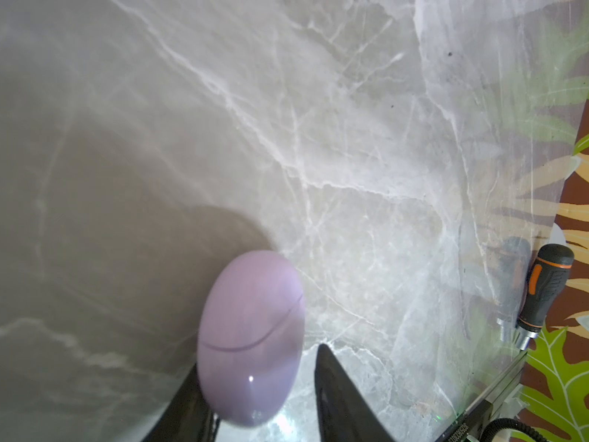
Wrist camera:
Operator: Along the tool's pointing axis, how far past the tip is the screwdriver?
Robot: 20.8 centimetres
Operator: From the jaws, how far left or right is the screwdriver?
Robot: 38.2 centimetres right
